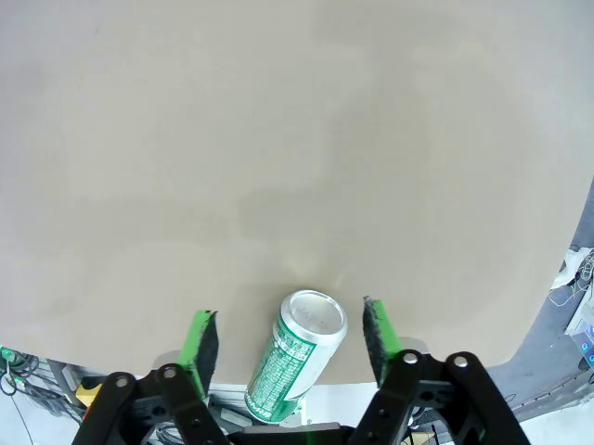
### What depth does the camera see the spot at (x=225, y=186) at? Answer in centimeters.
21.4 cm

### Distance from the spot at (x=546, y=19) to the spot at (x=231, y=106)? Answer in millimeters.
223 mm

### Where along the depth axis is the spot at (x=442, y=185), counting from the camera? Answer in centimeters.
21.3 cm

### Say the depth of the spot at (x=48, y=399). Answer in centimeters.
59.7 cm

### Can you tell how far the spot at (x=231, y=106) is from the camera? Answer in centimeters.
18.8 cm

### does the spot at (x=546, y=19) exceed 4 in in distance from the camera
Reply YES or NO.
YES

